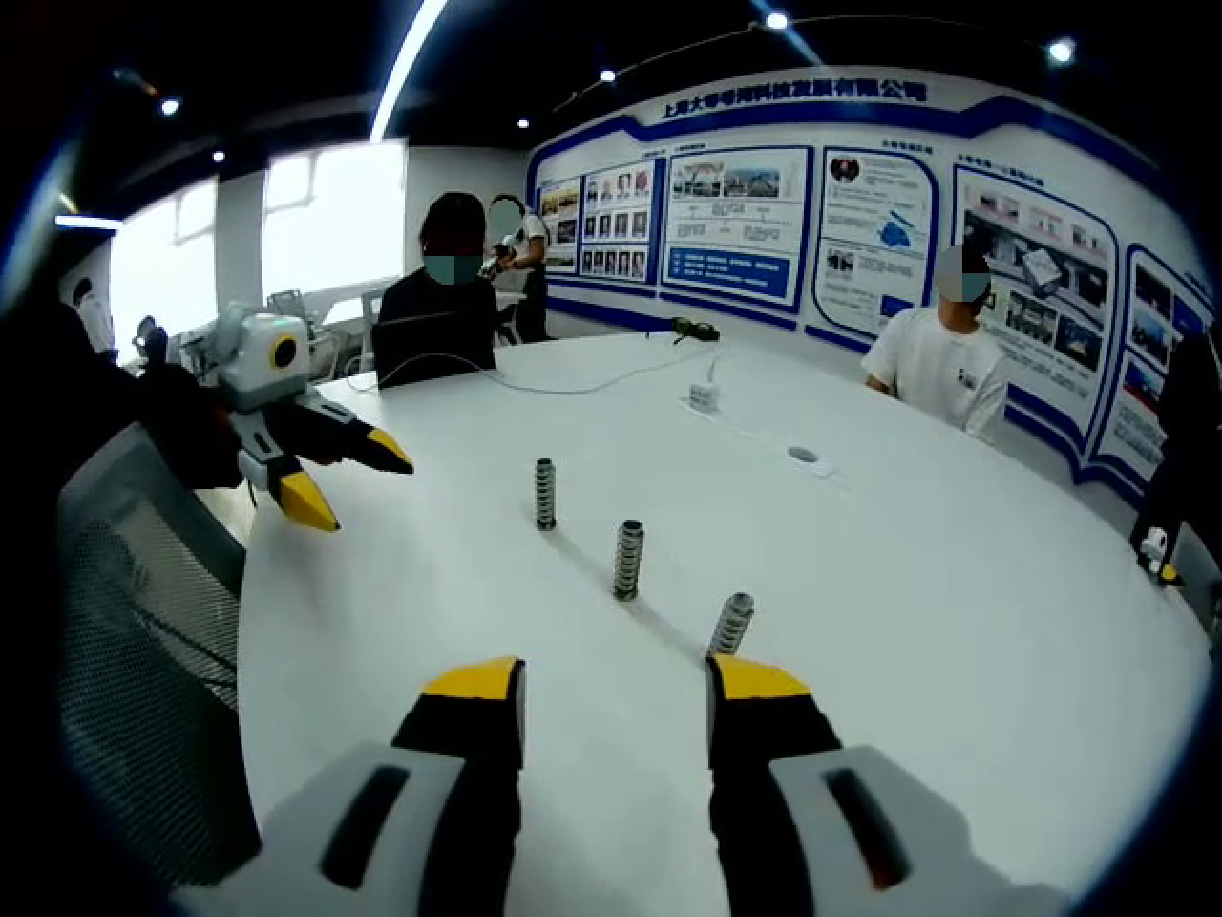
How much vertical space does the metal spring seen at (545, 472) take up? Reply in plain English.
Its top is 5.3 cm up.

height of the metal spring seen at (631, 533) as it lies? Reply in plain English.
It's 5.6 cm tall.

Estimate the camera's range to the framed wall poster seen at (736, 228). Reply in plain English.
About 216.9 cm.

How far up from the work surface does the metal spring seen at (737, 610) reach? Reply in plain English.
I'd say 5.8 cm.

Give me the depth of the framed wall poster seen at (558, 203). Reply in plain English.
It's about 361.9 cm away.

